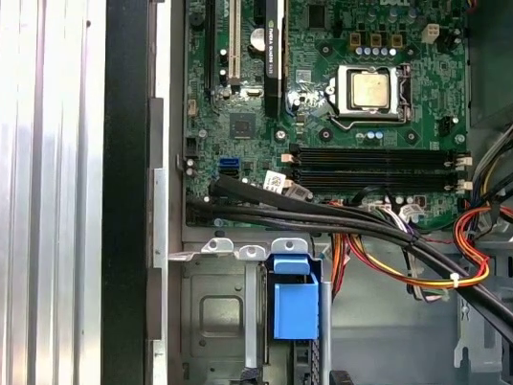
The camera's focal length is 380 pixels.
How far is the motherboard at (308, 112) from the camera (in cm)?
33.4
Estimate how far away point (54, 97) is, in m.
0.334
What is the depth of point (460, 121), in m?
0.333
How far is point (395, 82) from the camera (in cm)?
32.7
